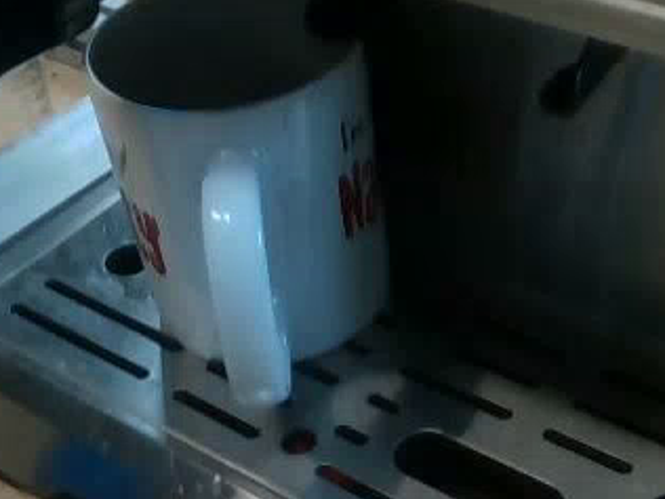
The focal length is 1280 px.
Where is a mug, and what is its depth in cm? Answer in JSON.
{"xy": [232, 110], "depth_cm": 34.6}
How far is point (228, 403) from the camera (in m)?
0.404
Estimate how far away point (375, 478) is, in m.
0.375
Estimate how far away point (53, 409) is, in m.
0.414
